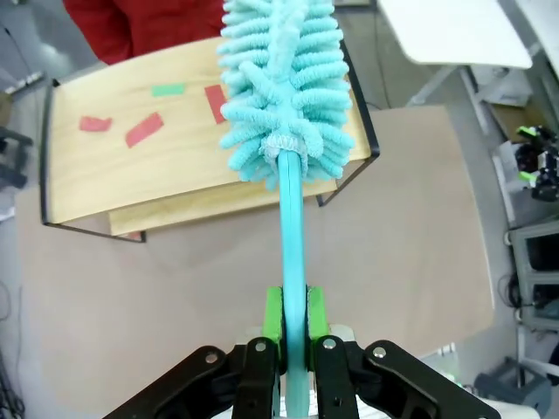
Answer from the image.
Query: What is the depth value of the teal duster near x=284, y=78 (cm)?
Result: around 12.5 centimeters
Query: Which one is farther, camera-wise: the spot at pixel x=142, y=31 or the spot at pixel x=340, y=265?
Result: the spot at pixel x=340, y=265
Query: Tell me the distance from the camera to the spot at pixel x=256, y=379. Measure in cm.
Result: around 9.0 centimeters
